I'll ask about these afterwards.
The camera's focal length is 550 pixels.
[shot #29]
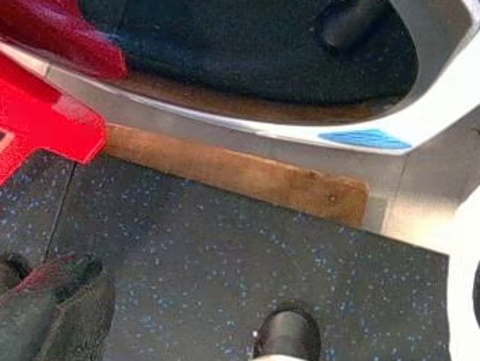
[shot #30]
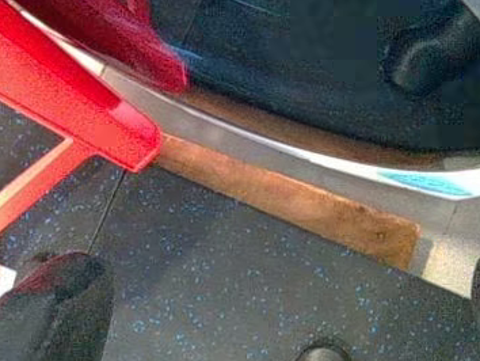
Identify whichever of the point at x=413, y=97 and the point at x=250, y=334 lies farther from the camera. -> the point at x=250, y=334
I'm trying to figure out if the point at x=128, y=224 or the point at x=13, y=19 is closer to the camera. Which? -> the point at x=13, y=19
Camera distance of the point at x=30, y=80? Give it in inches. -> ~17.6 inches
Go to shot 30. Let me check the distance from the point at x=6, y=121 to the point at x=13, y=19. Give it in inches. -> ~13.1 inches
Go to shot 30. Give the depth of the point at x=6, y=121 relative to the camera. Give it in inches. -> ~28.1 inches
